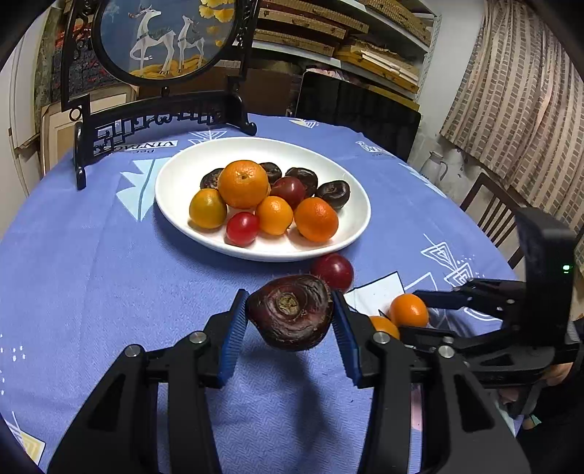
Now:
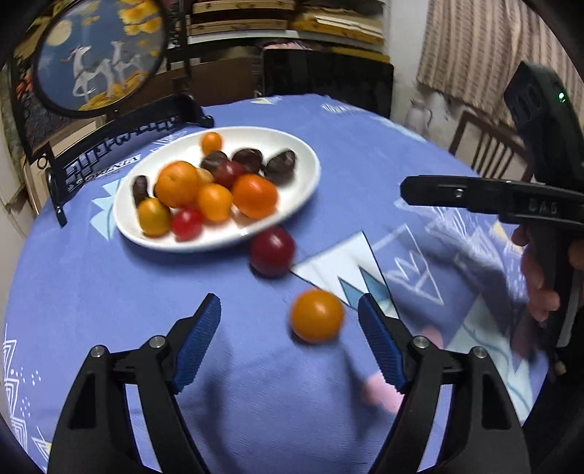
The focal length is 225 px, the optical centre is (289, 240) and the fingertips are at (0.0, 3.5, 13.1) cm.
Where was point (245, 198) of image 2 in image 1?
[310, 219]
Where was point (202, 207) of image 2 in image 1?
[262, 215]
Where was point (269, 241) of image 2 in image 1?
[333, 267]
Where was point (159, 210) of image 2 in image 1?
[217, 204]
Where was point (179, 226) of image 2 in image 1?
[235, 227]
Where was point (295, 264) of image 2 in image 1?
[346, 292]
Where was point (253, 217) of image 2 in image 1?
[311, 240]
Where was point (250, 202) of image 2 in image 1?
[315, 225]
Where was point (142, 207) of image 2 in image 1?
[200, 195]
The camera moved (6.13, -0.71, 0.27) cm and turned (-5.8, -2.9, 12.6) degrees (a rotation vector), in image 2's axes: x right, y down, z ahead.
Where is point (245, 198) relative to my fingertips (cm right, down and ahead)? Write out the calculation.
Match in image 1: (310, 219)
Lens distortion: small
Without the rotation = (310, 219) rotated by (5.8, 2.9, -12.6) degrees = (314, 190)
Shift in x = 314 - 245 = 69 px
Pixels from centre = 314 - 289 = 25 px
Depth = (focal length * move right - pixels from centre * move ahead) / shift = (225 * 6.13 - 25 * 0.27) / 69 = (1379.25 - 6.75) / 69 = 1372.5 / 69 = 19.9 cm
Right of the camera = (x - centre x) * depth / focal length = (245 - 289) * 19.9 / 225 = -3.9 cm
Down from the camera = (y - centre y) * depth / focal length = (198 - 240) * 19.9 / 225 = -3.7 cm
From the fingertips = (right, down, depth) - fingertips = (-3.9, -3.7, 19.9) - (0.0, 3.5, 13.1) = (-3.9, -7.2, 6.8) cm
Between the fingers? no
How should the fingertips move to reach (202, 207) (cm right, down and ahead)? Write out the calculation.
Match in image 1: (262, 215)
Lens distortion: too large to triangulate
Depth by eye ~ 19.9 cm
Right of the camera ~ -8.2 cm
Down from the camera ~ -3.1 cm
From the fingertips = (right, down, depth) - fingertips = (-8.2, -3.1, 19.9) - (0.0, 3.5, 13.1) = (-8.2, -6.6, 6.8) cm
Between the fingers? no
